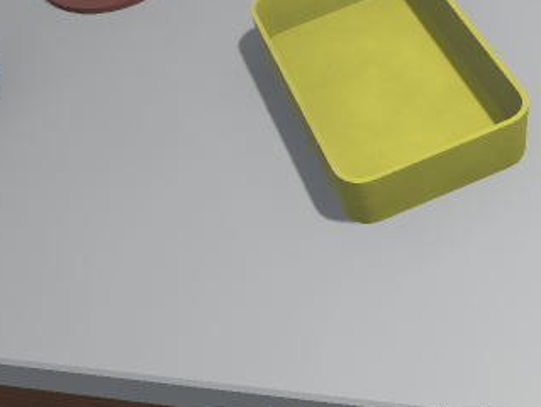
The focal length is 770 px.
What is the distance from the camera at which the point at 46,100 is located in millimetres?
421

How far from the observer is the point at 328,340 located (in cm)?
30.0

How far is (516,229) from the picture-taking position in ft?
1.018

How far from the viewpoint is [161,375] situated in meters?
0.308

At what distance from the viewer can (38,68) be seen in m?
0.438

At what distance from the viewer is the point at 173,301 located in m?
0.327

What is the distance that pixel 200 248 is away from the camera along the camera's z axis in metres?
0.341

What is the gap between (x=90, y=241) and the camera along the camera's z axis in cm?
35.7

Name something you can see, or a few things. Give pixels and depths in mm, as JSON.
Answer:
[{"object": "tray", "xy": [389, 82], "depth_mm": 371}]
